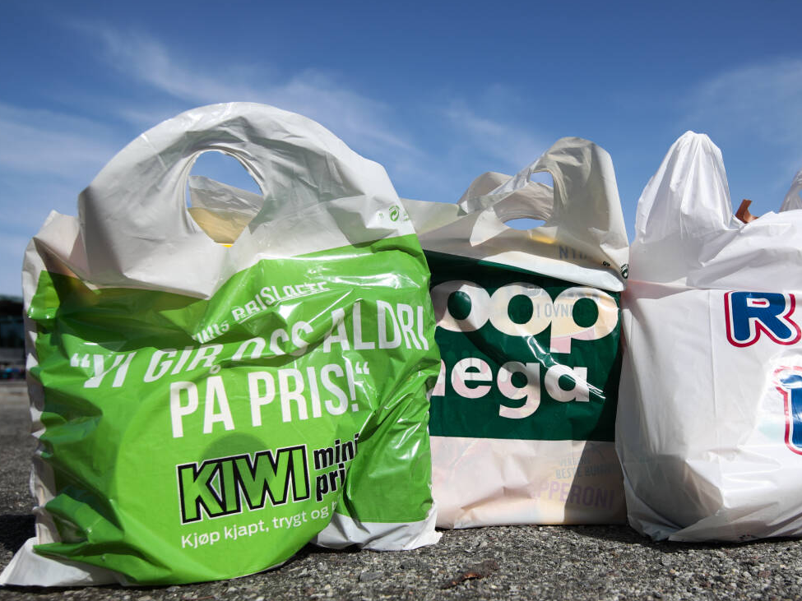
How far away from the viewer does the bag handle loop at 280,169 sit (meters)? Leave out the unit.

0.693

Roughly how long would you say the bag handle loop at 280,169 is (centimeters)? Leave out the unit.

26.0

